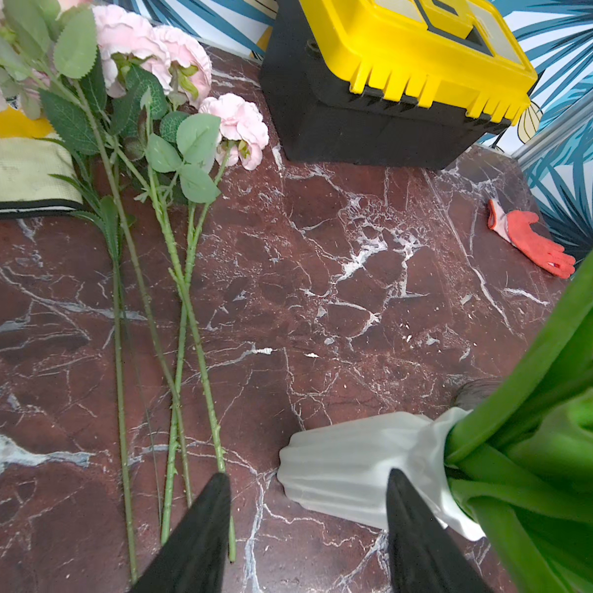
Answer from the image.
(1) If a pointer landed on the ribbed white vase at x=347, y=478 when it was meant for the yellow glove at x=3, y=169, which direction would correct it, left or right?
Solution: left
(2) In top-left-origin pixel coordinates, would checking whether the y of the ribbed white vase at x=347, y=478 exceeds the y of the yellow glove at x=3, y=169 return true?
Solution: yes
(3) If the yellow glove at x=3, y=169 tows the ribbed white vase at x=347, y=478 behind it, which way is the pair heading in the image, right or left?
Solution: left
